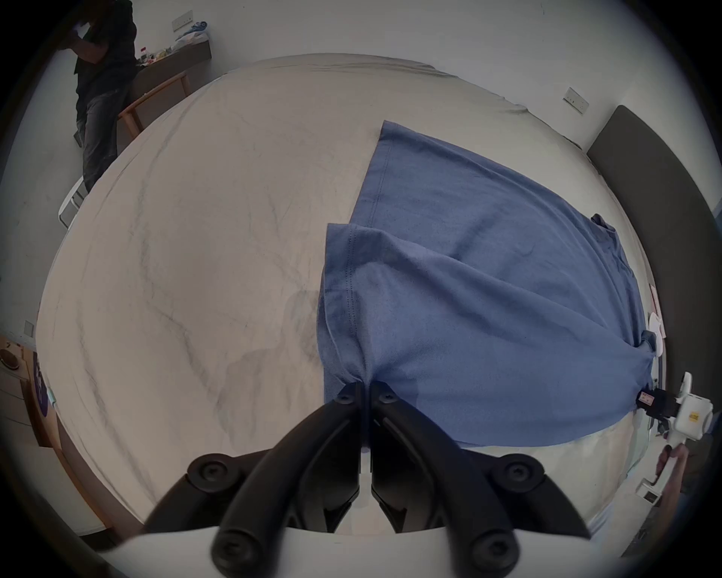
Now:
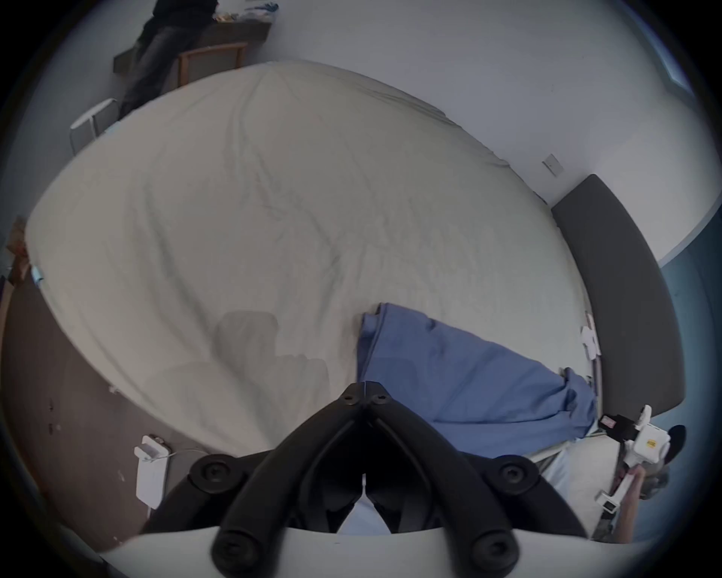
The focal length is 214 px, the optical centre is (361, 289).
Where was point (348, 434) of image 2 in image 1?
on the gripper
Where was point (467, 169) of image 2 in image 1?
[476, 125]
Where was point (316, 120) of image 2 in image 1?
[237, 136]
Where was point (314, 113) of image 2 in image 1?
[238, 127]
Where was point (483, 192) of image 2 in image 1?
[504, 154]
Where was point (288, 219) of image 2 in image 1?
[175, 334]
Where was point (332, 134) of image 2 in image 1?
[252, 148]
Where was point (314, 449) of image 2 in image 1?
on the gripper
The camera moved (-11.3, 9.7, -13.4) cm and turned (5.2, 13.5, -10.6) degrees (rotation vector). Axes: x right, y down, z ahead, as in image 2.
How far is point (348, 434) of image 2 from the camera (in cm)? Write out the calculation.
Match in image 1: it moves with the camera, so can't triangulate
Depth ≈ 7.0 cm
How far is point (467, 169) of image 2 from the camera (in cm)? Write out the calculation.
Match in image 1: (476, 125)
Lens distortion: too large to triangulate
Depth ≈ 55.6 cm
